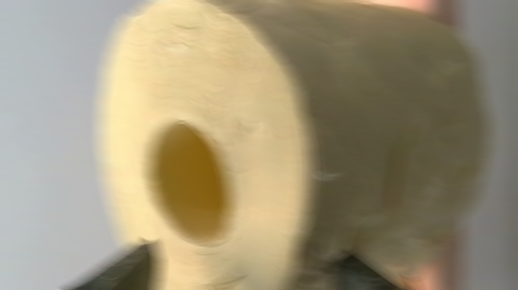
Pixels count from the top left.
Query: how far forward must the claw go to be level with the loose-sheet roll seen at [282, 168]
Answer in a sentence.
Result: The forward distance from the fingertips along the gripper's pointing direction to the loose-sheet roll seen at [282, 168] is 0.008 m.
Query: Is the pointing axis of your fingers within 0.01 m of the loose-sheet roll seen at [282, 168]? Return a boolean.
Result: false
